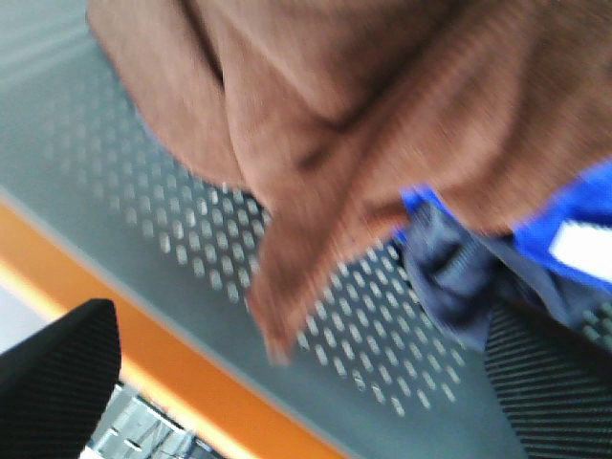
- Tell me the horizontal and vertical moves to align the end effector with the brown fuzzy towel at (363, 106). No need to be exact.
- Right: 22 millimeters; up: 47 millimeters
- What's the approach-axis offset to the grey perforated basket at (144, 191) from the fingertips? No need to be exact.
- 136 millimeters
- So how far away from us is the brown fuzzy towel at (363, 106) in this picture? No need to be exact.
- 169 millimeters
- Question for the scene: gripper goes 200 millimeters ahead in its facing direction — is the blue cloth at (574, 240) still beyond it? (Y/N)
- N
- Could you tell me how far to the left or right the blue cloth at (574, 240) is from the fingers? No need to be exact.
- Right: 120 millimeters
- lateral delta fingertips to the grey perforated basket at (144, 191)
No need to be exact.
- Left: 82 millimeters
